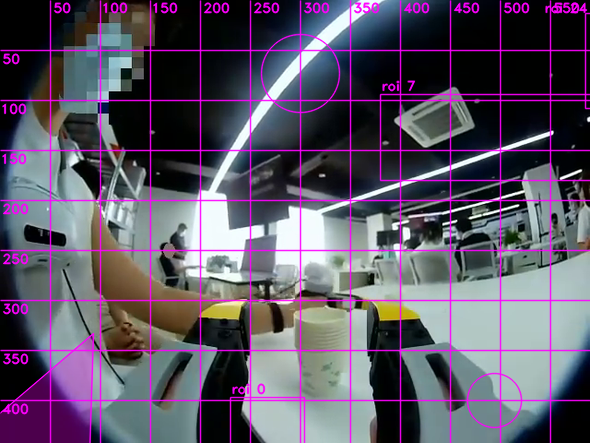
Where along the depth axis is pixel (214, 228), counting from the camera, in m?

4.79m

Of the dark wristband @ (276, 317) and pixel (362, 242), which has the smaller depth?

The dark wristband @ (276, 317)

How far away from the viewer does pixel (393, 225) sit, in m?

6.71m

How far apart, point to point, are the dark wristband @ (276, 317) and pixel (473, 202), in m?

7.25m

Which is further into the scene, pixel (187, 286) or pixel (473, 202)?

Pixel (473, 202)

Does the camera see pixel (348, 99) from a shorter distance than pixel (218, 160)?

Yes

